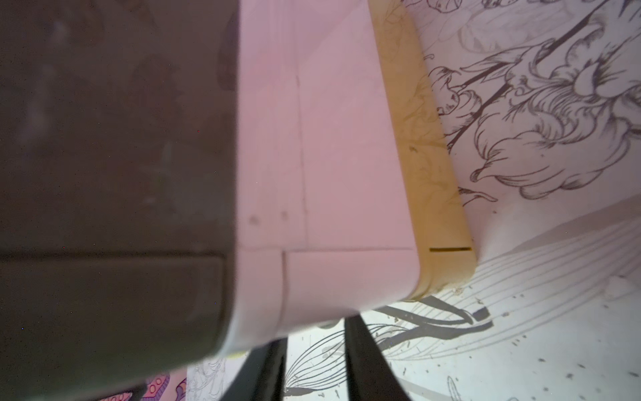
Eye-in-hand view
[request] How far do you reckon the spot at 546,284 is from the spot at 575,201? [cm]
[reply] 4.0cm
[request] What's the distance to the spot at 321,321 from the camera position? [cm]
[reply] 6.7cm
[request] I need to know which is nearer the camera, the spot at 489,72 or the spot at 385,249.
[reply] the spot at 385,249
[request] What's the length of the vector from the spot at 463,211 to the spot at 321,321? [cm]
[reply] 12.0cm
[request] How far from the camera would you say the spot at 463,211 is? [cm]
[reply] 14.1cm
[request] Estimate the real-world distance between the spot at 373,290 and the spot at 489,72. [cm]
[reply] 15.0cm
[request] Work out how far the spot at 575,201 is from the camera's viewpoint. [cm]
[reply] 10.8cm
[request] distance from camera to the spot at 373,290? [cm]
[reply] 7.6cm
